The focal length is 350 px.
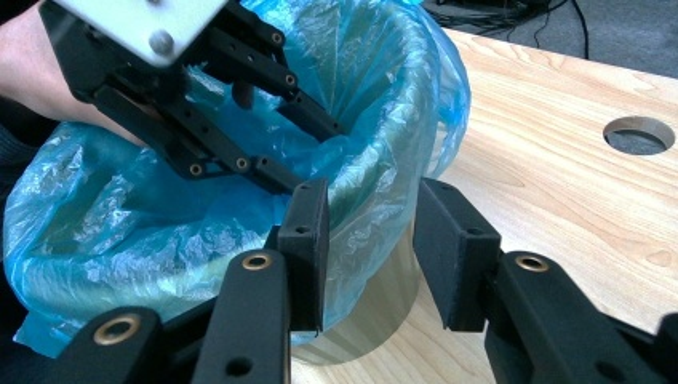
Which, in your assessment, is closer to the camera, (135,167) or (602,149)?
(135,167)

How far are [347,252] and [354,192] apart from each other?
0.025 metres

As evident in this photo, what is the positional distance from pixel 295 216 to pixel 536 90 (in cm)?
39.7

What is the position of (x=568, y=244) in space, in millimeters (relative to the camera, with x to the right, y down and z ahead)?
(181, 41, 271)

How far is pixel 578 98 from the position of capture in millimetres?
357

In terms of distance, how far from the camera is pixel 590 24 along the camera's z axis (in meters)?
1.329

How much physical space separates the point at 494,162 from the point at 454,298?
0.979 feet

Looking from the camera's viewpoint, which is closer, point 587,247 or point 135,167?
point 135,167

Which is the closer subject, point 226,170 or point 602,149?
point 226,170

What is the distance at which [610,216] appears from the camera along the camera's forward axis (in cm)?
27.4

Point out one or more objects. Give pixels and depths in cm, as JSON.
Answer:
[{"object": "small bin", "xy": [376, 316], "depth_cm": 24.4}]

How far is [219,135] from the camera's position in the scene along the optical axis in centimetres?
16.9

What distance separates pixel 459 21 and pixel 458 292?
170.5 centimetres

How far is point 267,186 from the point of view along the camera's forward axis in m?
0.189

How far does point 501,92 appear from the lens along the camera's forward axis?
397 mm

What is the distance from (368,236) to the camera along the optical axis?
0.415 feet

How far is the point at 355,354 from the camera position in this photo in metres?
0.261

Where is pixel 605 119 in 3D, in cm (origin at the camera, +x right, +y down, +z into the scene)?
(25.7, -7.0, 33.2)
